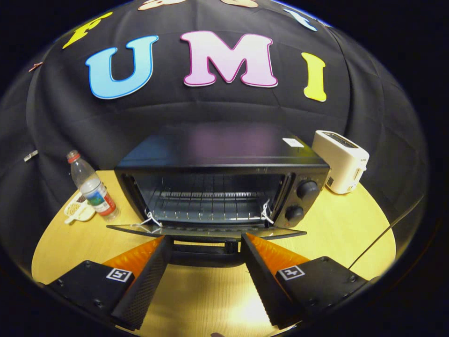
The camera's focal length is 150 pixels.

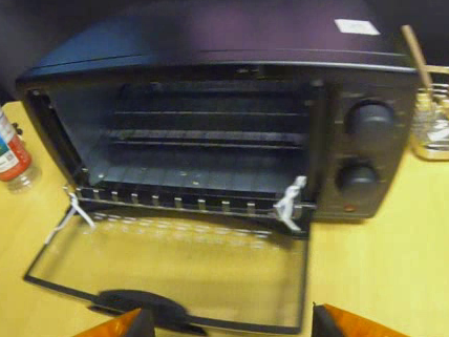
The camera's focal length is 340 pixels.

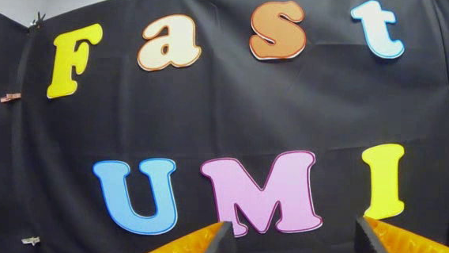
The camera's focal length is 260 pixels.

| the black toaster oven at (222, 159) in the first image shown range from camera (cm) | 19.9 |
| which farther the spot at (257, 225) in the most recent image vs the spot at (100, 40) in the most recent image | spot at (100, 40) in the most recent image |
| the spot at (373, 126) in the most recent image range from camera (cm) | 72.9 |
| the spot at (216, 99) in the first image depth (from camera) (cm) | 49.5 |
